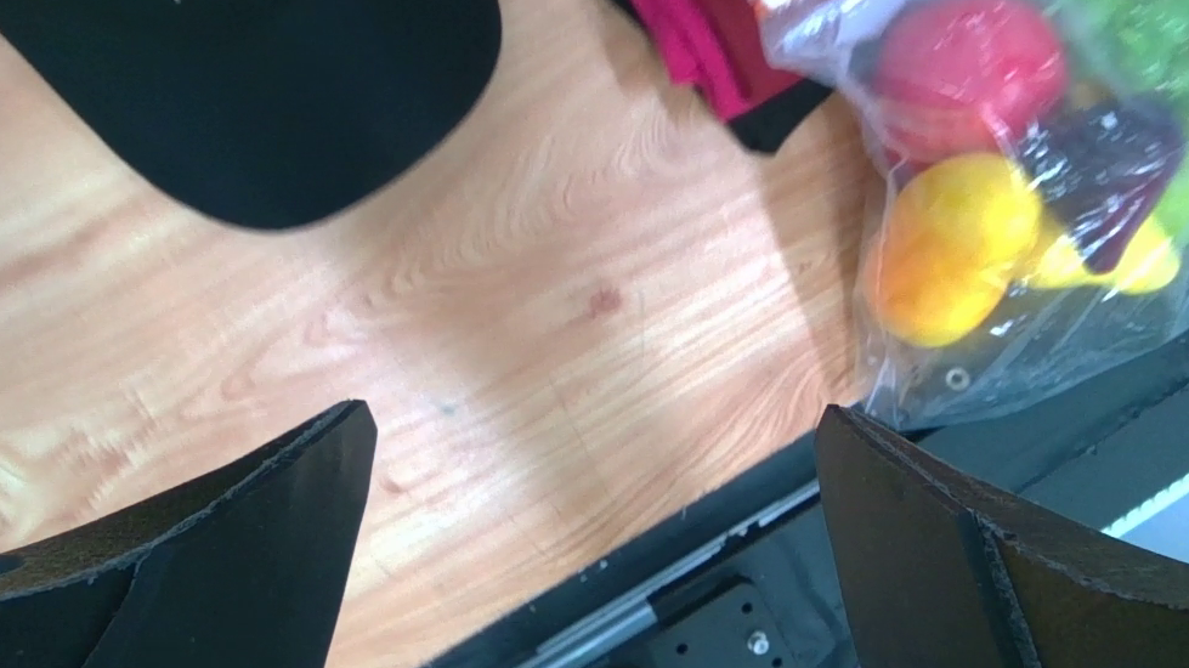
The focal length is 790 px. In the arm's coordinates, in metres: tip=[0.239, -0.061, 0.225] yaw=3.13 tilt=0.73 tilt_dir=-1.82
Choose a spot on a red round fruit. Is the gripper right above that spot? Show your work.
Red round fruit: at (973, 60)
Going straight down, the gripper lands at: (501, 285)
Error right in the picture ≈ 0.179 m
Error up in the picture ≈ 0.095 m
Picture right, in the arm's axes = (cos(yaw), sin(yaw)) = (cos(3.13), sin(3.13)) = (-1.000, 0.012)
Picture up, in the arm's axes = (-sin(yaw), cos(yaw)) = (-0.012, -1.000)
Move = error right × picture right + error up × picture up = 0.179 × (-1.000, 0.012) + 0.095 × (-0.012, -1.000) = (-0.180, -0.093) m
Target = tip + move = (0.239, -0.061) + (-0.180, -0.093) = (0.059, -0.154) m
Length of the move = √((-0.180)² + (-0.093)²) = 0.203 m
Lined up (within 0.02 m)? 0.203 ≥ 0.02, so no
